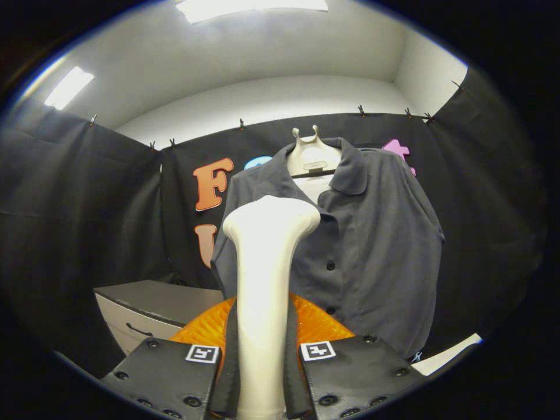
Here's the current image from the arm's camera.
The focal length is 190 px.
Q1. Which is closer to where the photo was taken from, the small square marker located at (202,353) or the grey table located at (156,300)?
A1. the small square marker

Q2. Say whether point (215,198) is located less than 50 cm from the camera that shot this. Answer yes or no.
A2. no

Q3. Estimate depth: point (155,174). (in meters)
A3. approximately 1.11 m

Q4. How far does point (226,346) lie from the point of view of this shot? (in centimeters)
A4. approximately 7 cm

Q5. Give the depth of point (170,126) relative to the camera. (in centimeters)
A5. approximately 181 cm

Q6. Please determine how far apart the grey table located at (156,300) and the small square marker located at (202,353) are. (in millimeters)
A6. approximately 559 mm

